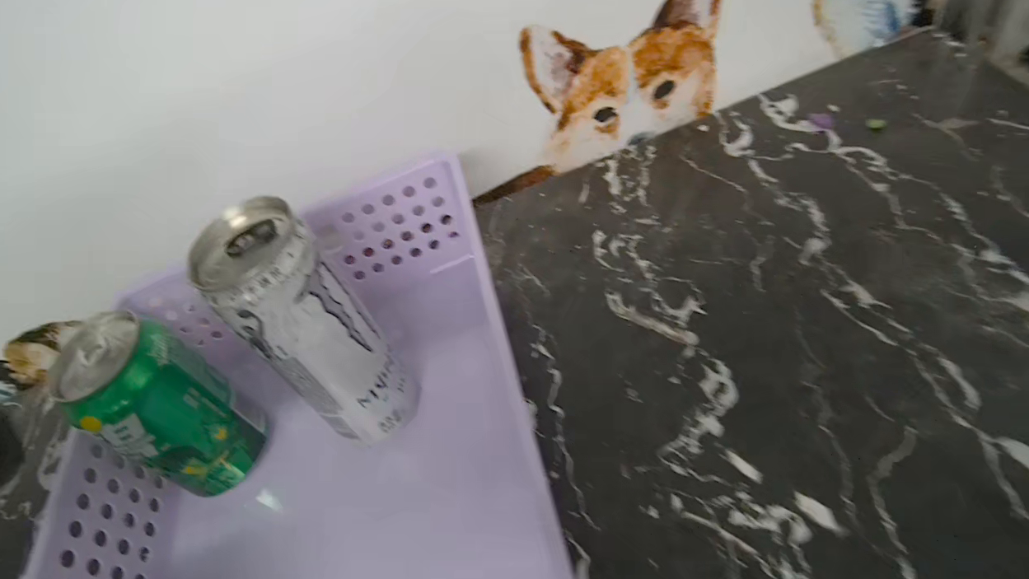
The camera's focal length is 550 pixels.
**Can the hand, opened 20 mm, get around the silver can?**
no

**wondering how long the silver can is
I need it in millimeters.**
147 mm

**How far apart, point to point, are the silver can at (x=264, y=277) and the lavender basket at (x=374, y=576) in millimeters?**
161 mm

